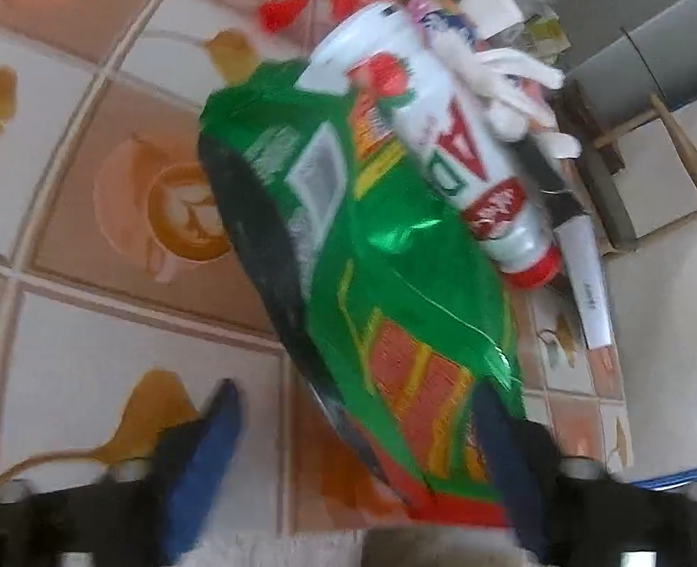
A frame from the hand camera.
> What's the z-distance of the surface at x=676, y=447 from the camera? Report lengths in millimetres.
About 1045 mm.
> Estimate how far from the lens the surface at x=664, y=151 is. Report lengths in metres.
About 1.437 m.
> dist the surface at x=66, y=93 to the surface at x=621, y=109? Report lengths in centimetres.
About 220.4 cm.
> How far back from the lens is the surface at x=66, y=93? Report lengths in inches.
About 5.5 in.
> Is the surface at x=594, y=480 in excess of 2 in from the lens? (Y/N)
Y.
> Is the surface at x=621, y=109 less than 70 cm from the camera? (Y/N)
N.
